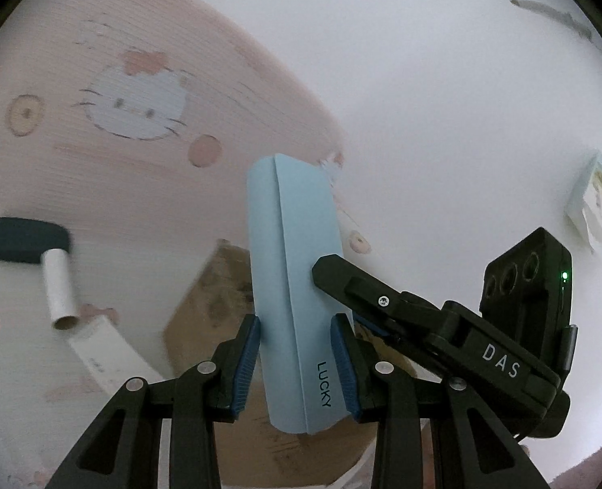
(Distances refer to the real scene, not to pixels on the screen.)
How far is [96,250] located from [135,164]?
156 mm

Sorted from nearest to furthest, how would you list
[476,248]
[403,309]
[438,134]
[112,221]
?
[403,309] → [112,221] → [476,248] → [438,134]

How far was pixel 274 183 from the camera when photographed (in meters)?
0.139

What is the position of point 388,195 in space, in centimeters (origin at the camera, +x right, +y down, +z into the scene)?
(22.1, -12.7, 59.9)

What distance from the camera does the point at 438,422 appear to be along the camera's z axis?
5.8 cm

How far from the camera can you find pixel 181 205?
1.461 ft

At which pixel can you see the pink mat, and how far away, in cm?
(102, 190), 30.2 cm

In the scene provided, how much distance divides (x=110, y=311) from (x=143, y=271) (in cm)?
10.3

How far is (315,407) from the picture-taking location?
10.3 centimetres

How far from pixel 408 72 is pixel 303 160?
1.434 feet

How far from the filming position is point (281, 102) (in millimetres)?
480

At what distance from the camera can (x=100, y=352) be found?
209 millimetres

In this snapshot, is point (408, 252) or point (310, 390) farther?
point (408, 252)

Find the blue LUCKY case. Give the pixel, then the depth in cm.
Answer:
[294, 287], 12.0 cm

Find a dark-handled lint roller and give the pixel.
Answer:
(27, 240)

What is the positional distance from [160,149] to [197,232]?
0.196 metres

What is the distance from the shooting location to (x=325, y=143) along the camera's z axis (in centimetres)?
63.2

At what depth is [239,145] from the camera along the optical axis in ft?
1.580

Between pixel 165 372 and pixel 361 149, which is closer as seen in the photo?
pixel 165 372

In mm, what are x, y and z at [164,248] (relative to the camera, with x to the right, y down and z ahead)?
(-259, 5, 422)
